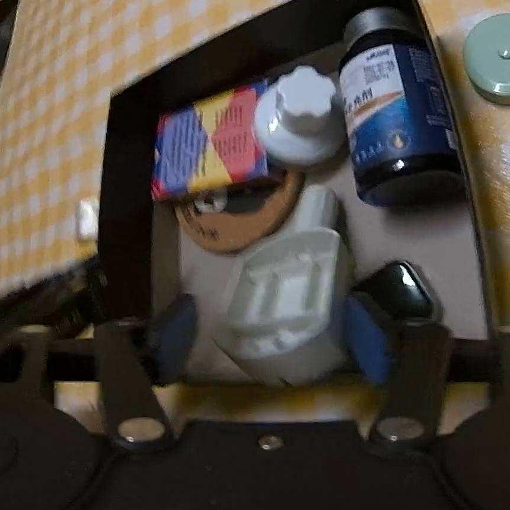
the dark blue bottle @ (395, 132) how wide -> Just about 0.047 metres.
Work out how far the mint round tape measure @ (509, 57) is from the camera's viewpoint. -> Maybe 0.191 metres.
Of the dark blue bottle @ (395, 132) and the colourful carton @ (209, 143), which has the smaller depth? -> The dark blue bottle, I think.
